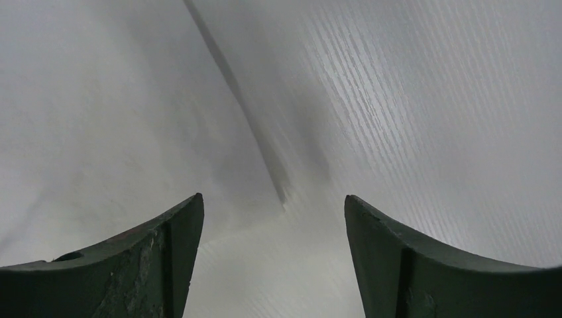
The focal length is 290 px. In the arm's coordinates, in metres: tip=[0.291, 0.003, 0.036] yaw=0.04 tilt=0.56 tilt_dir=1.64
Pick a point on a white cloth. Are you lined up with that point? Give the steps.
White cloth: at (399, 108)
Where the gripper would land: (275, 184)
Gap right in the image ≈ 0.067 m
Gap up in the image ≈ 0.045 m
Image right, in the arm's axes = (cos(yaw), sin(yaw)) = (cos(0.04), sin(0.04)) = (0.999, 0.040)
Image up, in the arm's axes = (-sin(yaw), cos(yaw)) = (-0.040, 0.999)
Move = gap right * image right + gap up * image up = 0.067 * (0.999, 0.040) + 0.045 * (-0.040, 0.999) = (0.065, 0.048) m
Goal = tip + move = (0.291, 0.003) + (0.065, 0.048) = (0.356, 0.051) m
Length of the move = sqrt(0.065^2 + 0.048^2) = 0.081 m
Lined up (within 0.02 m)? 0.081 >= 0.02, so no
